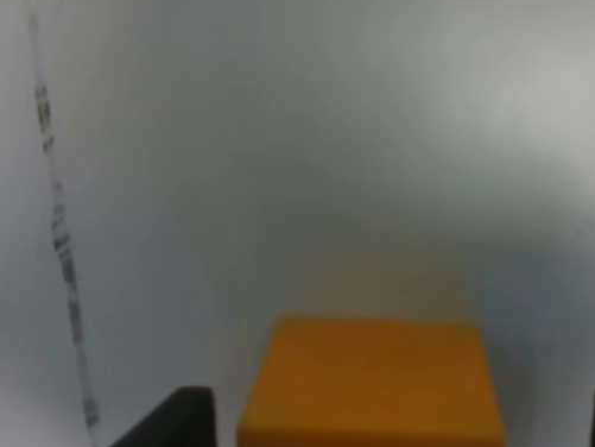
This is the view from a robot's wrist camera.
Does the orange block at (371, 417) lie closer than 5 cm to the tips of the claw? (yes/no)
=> Yes.
